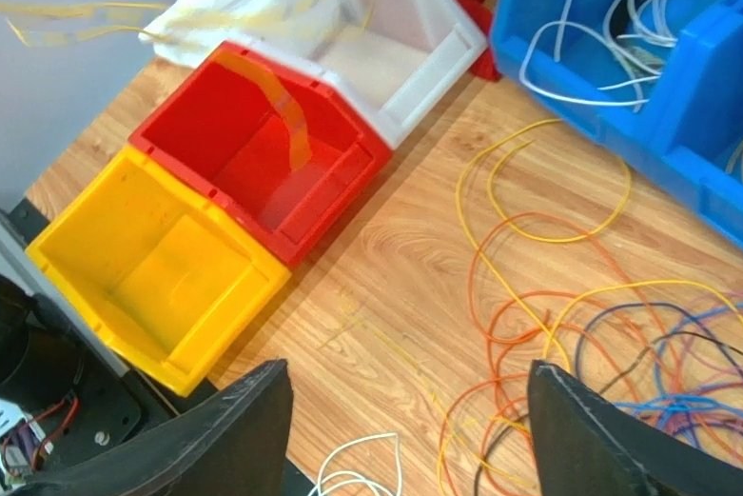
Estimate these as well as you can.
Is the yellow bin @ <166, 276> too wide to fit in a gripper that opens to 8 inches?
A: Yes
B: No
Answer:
B
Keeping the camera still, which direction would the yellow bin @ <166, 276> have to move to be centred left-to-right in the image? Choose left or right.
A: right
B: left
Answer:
A
